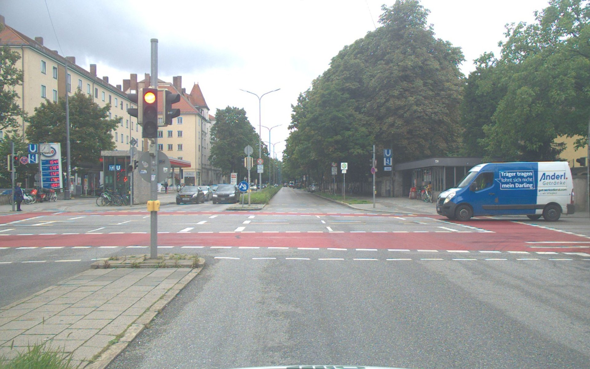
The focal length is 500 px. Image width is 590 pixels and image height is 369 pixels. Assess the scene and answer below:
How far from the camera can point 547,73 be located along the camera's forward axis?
25347mm

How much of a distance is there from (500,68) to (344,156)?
21.4 m

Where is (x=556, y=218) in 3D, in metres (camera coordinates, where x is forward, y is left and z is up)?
(20.85, -10.76, -1.48)

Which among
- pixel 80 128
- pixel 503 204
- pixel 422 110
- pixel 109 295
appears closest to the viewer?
pixel 109 295

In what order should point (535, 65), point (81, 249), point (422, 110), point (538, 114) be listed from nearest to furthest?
point (81, 249) < point (535, 65) < point (538, 114) < point (422, 110)

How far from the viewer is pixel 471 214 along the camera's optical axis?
2102cm

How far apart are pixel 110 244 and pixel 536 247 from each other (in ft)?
35.2

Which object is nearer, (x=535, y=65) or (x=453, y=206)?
(x=453, y=206)

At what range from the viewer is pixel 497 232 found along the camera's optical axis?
51.1 feet

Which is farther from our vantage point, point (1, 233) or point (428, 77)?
point (428, 77)

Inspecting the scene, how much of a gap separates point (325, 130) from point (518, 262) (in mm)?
36969

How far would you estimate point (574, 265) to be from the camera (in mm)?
9564

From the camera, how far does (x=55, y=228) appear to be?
17.9 metres

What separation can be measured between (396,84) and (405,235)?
3370 centimetres

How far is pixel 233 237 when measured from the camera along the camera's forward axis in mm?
13977

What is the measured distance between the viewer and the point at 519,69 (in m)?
28.4

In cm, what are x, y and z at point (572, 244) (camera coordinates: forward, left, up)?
(1269, -699, -153)

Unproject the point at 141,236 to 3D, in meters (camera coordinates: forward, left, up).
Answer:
(14.52, 4.64, -1.54)

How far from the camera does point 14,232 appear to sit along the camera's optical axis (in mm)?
16481

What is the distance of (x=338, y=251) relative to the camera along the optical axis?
1133 centimetres

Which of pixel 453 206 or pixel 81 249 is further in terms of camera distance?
pixel 453 206

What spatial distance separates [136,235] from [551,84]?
21.8 metres

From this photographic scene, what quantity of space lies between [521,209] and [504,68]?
11.1m
